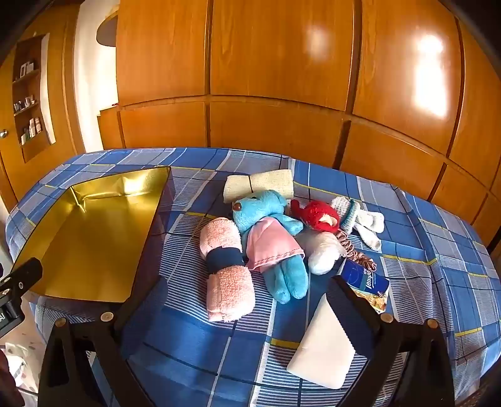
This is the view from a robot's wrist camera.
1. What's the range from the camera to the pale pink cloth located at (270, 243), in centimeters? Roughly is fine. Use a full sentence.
From where the picture was taken, the pale pink cloth located at (270, 243) is about 21 cm away.
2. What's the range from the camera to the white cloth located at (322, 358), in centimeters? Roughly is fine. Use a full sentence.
From where the picture was taken, the white cloth located at (322, 358) is about 13 cm away.
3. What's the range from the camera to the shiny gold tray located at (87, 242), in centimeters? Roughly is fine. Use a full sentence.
From where the picture was taken, the shiny gold tray located at (87, 242) is about 24 cm away.
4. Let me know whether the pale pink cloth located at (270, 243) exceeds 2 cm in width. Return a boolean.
true
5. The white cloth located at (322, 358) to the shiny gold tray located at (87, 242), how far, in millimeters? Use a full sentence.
The vector from the white cloth located at (322, 358) to the shiny gold tray located at (87, 242) has a length of 366 mm.
